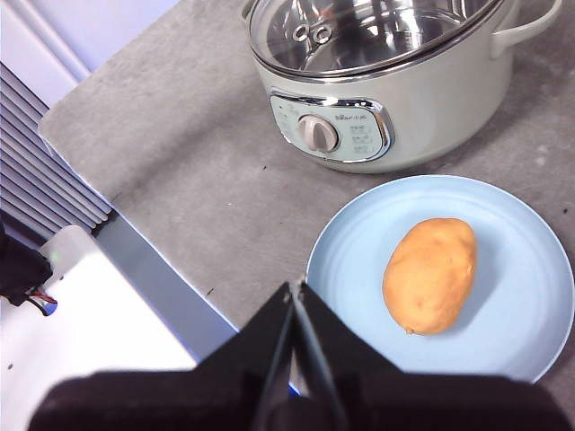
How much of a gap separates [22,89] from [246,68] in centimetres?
98.7

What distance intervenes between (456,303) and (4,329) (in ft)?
1.630

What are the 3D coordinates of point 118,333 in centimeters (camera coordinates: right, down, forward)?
(-18.3, 12.4, 42.2)

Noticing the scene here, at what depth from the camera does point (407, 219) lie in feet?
1.233

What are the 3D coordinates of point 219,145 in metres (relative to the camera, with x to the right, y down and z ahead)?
(-0.098, -0.089, 0.527)

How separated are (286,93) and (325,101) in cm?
4.1

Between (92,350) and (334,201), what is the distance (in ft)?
0.967

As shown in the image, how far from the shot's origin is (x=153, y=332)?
1.351 feet

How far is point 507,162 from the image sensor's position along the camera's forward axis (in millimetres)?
382

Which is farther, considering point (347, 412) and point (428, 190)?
point (428, 190)

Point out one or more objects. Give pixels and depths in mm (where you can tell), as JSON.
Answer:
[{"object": "orange-brown potato", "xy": [430, 274], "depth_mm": 287}, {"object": "sage-green steamer", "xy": [422, 118], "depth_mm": 337}, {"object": "light-blue plate", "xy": [530, 297], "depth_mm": 310}, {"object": "glass lid", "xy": [377, 37]}]

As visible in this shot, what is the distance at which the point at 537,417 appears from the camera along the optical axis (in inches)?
2.12

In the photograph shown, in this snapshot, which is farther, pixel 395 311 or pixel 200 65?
pixel 200 65

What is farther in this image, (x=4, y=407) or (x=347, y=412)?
(x=4, y=407)

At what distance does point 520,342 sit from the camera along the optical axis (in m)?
0.296

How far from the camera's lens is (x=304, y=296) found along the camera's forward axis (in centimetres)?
11.6

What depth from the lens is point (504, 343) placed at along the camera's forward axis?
0.983 feet

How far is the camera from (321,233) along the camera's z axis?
14.79 inches
